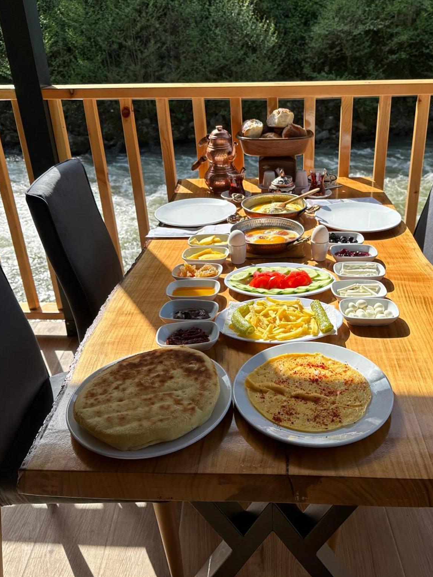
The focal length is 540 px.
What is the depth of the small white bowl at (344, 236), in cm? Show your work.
Edge pixels: (329, 238), (363, 236)
Real span ~ 11.1 cm
Apparent span = sqrt((363 - 329)**2 + (238 - 236)**2) = 34 px
Depth = focal length * real span / apparent span = 540 * 11.1 / 34 = 176.3 cm
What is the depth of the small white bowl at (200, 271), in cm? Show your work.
Edge pixels: (171, 270), (222, 270)
Real span ~ 14.5 cm
Apparent span = 222 - 171 = 51 px
Depth = focal length * real span / apparent span = 540 * 14.5 / 51 = 153.5 cm
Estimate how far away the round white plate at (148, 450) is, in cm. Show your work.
Edge pixels: (66, 409), (227, 412)
Real span ~ 27.5 cm
Apparent span = sqrt((227 - 66)**2 + (412 - 409)**2) = 161 px
Depth = focal length * real span / apparent span = 540 * 27.5 / 161 = 92.2 cm
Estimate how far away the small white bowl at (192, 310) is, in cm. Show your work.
Edge pixels: (159, 311), (218, 308)
Real span ~ 14.6 cm
Apparent span = sqrt((218 - 159)**2 + (311 - 308)**2) = 59 px
Depth = focal length * real span / apparent span = 540 * 14.6 / 59 = 133.6 cm
